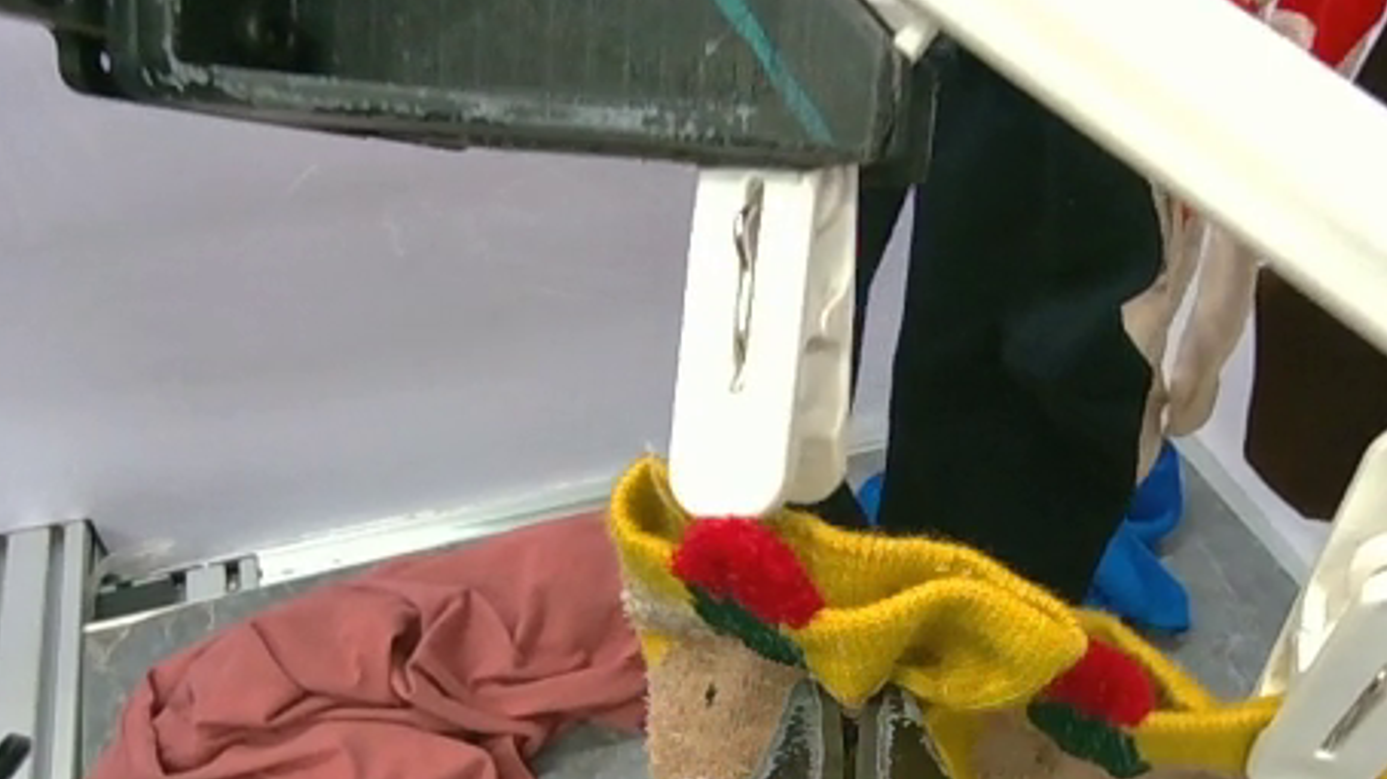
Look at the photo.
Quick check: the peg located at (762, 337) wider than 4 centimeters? Nope
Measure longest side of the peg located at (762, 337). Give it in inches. About 1.5 inches
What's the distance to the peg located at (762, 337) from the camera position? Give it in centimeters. About 13.6 centimeters
